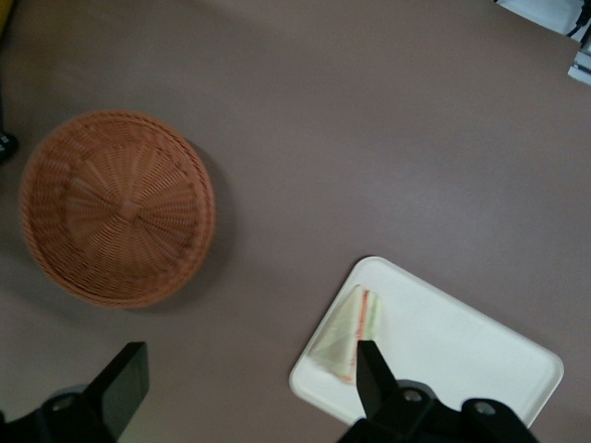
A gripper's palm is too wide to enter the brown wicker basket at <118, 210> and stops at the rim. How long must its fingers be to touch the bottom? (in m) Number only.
0.043
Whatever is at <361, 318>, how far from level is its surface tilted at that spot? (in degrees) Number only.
1
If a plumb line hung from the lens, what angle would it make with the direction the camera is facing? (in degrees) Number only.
4
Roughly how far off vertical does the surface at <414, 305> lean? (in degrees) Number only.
89
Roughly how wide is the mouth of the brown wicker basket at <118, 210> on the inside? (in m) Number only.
0.275
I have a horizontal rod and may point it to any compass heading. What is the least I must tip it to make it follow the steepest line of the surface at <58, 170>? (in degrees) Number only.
54
